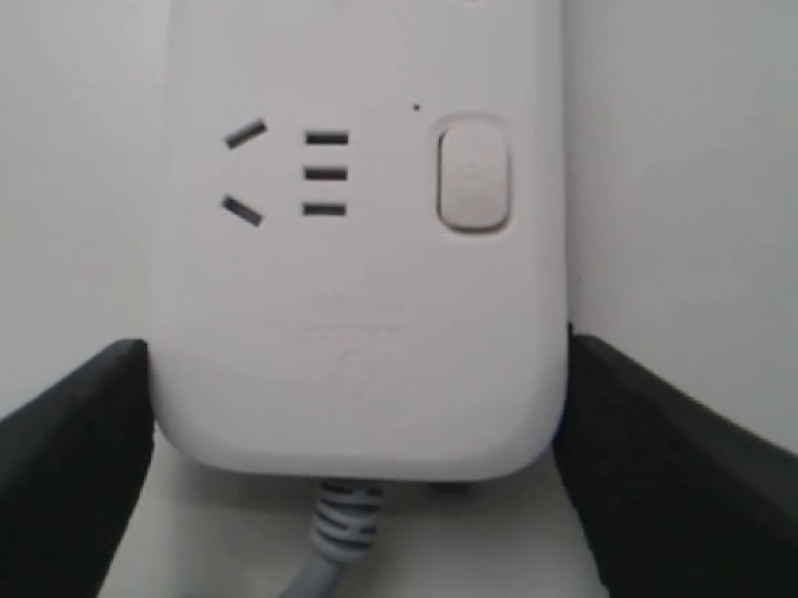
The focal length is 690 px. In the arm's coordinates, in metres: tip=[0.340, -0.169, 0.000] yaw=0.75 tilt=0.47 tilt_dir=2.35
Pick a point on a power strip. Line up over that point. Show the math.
Power strip: pixel (354, 248)
Where the gripper would land: (358, 415)
Gap right in the picture ≈ -0.001 m
Gap up in the picture ≈ 0.028 m
Picture right, in the arm's axes = (cos(yaw), sin(yaw)) = (cos(0.75), sin(0.75)) = (0.732, 0.682)
Picture up, in the arm's axes = (-sin(yaw), cos(yaw)) = (-0.682, 0.732)
Move = gap right × picture right + gap up × picture up = -0.001 × (0.732, 0.682) + 0.028 × (-0.682, 0.732) = (-0.020, 0.020) m
New position = tip + move = (0.340, -0.169) + (-0.020, 0.020) = (0.320, -0.149) m
Length of the move = √((-0.020)² + 0.020²) = 0.028 m
Lined up already (within 0.02 m)? 0.028 ≥ 0.02, so no
